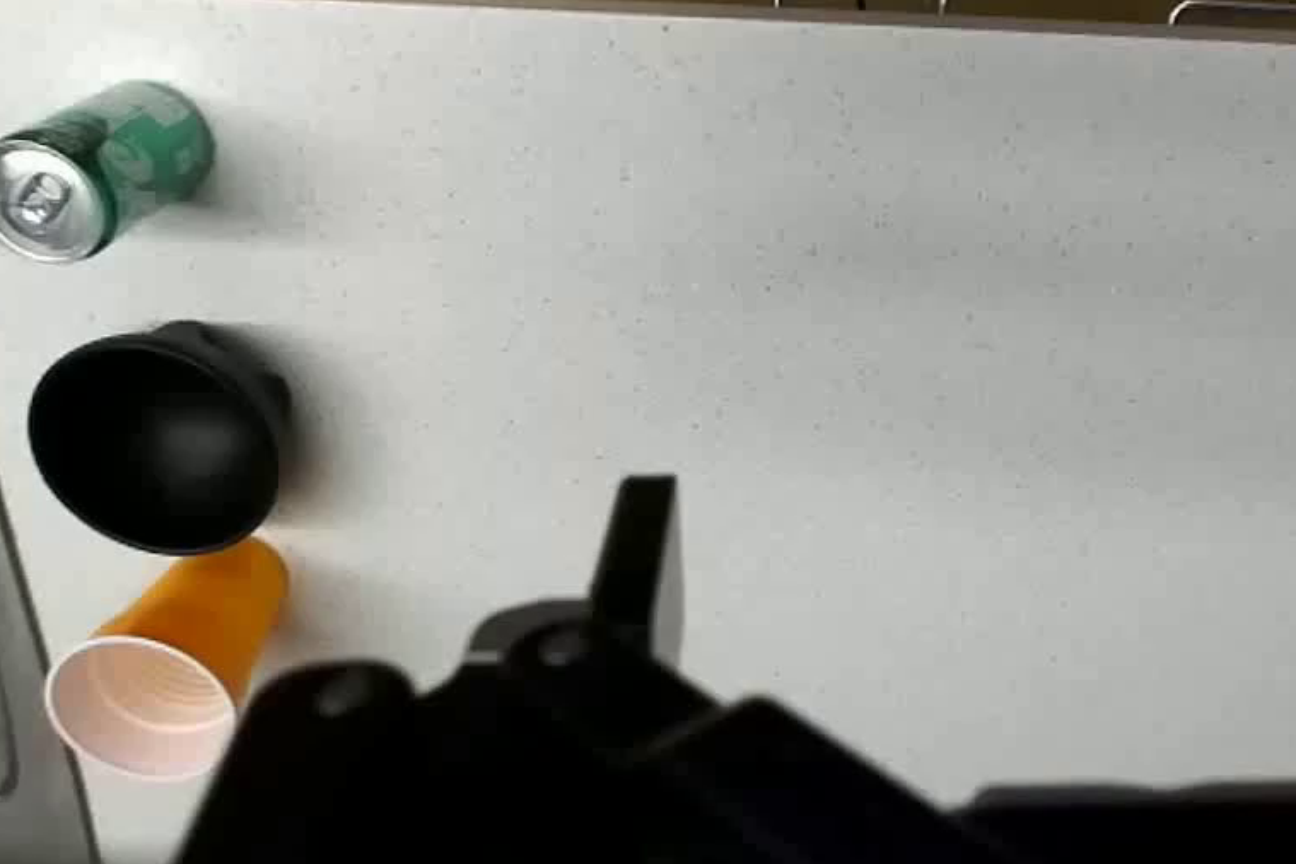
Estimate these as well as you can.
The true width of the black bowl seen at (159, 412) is 13 centimeters.
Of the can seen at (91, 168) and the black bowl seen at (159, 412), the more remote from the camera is the black bowl.
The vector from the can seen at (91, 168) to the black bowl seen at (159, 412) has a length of 18 centimeters.
